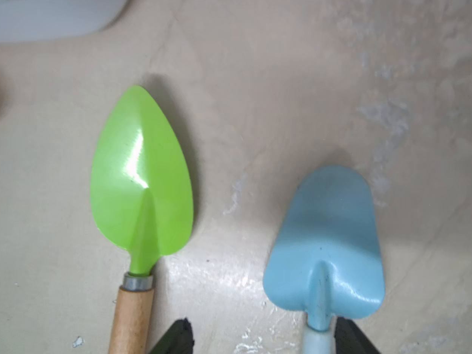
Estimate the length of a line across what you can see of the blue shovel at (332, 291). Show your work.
Physical size: about 7.0 cm
Endpoints: (271, 301), (384, 284)
Size in pixels = sqrt((384 - 271)^2 + (301 - 284)^2) = 114 px
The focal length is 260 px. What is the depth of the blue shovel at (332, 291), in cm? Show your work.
Depth = focal length * physical size / size in pixels = 260 * 7.0 / 114 = 16.0 cm
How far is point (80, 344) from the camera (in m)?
0.198
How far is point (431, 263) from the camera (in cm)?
16.0
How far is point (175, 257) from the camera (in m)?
0.182
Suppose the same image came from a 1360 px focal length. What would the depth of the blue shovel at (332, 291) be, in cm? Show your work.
Depth = focal length * physical size / size in pixels = 1360 * 7.0 / 114 = 83.5 cm
